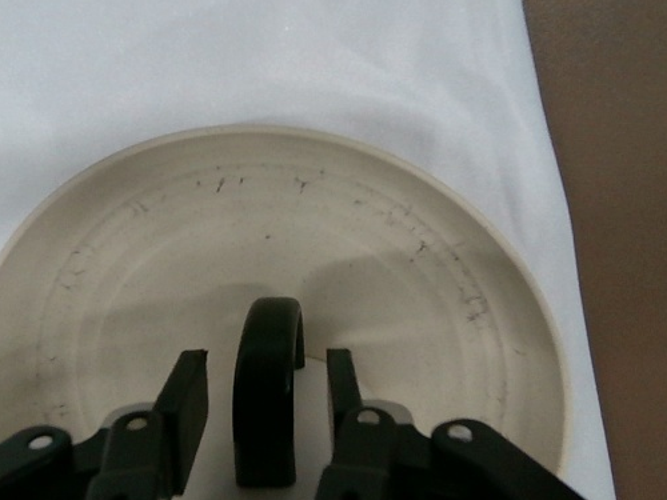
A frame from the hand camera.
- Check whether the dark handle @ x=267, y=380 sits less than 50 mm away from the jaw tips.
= Yep.
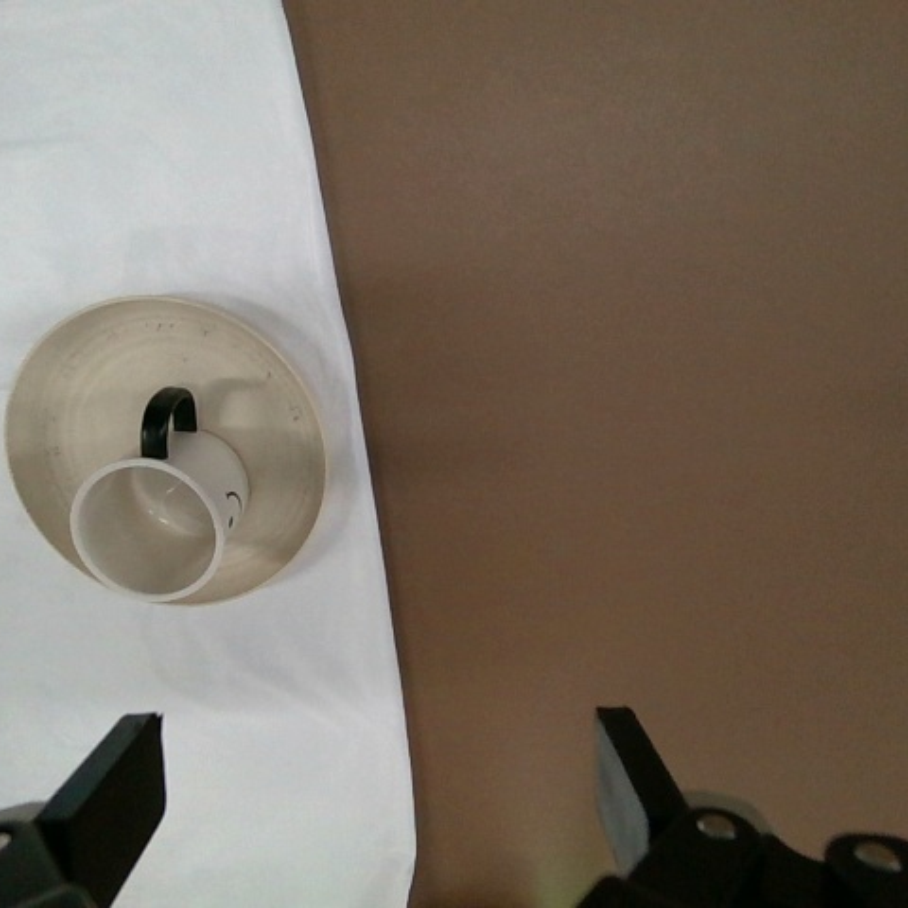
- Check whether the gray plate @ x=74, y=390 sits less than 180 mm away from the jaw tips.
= Nope.
